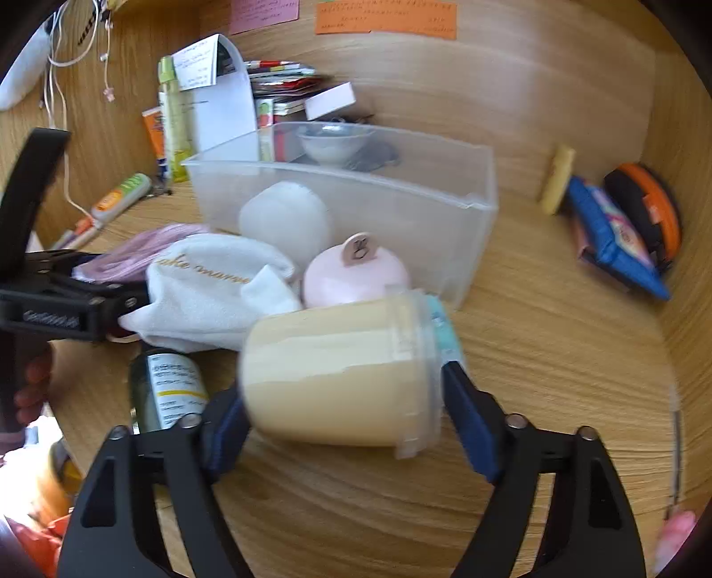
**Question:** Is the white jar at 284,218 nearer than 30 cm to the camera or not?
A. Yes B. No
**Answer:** A.

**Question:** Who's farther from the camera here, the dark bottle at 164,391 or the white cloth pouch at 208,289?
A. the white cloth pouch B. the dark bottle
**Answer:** A.

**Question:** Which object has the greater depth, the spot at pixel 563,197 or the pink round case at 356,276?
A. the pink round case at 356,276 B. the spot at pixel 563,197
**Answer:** B.

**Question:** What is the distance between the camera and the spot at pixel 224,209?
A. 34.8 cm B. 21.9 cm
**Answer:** B.

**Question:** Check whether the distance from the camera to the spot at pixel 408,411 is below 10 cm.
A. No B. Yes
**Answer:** B.

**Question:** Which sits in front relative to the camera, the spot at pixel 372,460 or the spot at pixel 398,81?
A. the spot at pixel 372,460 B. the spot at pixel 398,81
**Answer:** A.

